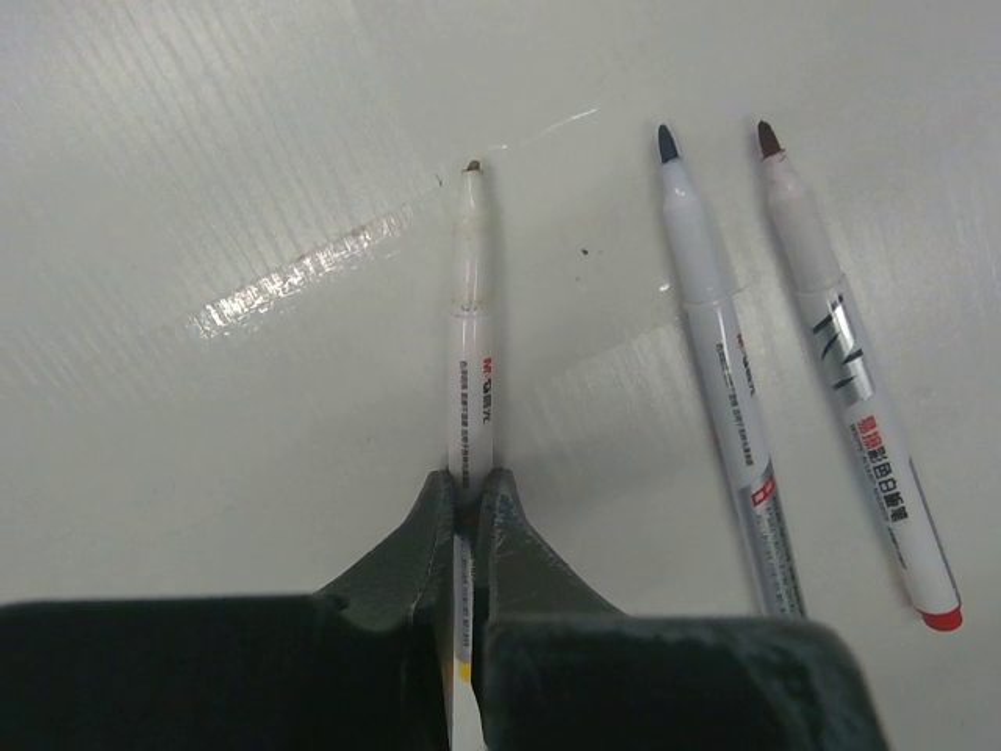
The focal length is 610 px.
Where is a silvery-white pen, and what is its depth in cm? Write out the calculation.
Pixel: (717, 343)
Edges: (701, 379), (747, 367)
Apparent size = sqrt((747 - 701)^2 + (379 - 367)^2) = 48 px
Actual size ≈ 1.0 cm
Distance = focal length * actual size / apparent size = 610 * 1.0 / 48 = 12.7 cm
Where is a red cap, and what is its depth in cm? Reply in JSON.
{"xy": [943, 621], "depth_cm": 15.2}
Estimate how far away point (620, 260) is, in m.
0.131
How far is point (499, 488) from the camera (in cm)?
12.7
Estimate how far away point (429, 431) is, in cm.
14.6
